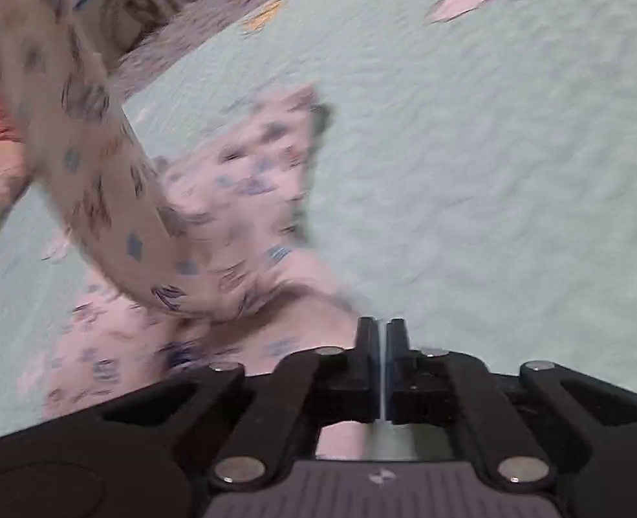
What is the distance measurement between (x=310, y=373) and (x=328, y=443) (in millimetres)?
74

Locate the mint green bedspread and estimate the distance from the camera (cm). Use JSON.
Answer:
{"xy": [577, 149], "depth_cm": 17.9}

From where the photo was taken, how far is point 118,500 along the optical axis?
2.11 inches

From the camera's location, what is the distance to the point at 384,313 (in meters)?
0.19

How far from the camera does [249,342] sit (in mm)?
225

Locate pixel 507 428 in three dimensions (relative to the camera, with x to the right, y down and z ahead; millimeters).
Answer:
(28, 27, 67)

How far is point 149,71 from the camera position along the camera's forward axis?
1008mm

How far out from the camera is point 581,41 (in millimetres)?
216

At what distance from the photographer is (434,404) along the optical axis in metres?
0.09

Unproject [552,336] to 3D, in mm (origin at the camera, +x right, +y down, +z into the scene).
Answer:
(75, 27, 143)

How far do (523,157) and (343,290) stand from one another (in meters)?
0.10

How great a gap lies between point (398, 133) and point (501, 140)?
7.0cm

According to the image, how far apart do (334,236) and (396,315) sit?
0.07 m

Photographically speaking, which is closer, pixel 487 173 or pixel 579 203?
pixel 579 203

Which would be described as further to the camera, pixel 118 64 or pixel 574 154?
pixel 118 64

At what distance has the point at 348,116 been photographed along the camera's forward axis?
12.27 inches

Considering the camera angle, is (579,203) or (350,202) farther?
(350,202)

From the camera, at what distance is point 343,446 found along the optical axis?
0.15m
